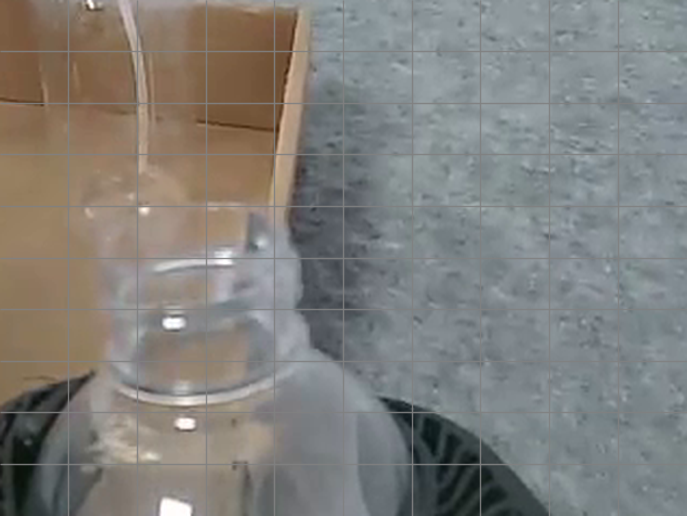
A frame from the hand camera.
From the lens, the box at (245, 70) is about 11.5 inches away.
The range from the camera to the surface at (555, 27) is 13.9 inches.
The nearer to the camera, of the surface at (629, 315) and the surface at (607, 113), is the surface at (629, 315).
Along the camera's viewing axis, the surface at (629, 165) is 12.4 inches out.
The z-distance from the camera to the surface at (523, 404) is 10.4 inches.
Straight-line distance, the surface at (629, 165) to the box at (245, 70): 4.8 inches.
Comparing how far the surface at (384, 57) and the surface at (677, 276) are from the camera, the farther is the surface at (384, 57).
